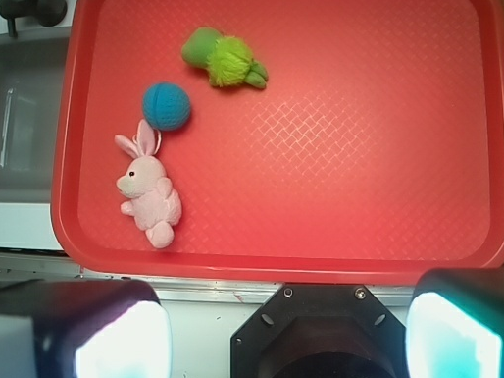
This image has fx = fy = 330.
In reality, the ball is 4.3 cm wide.
From the lens, the bunny is about 28.6 cm away.
The camera is separated from the plush toy by 29.7 cm.
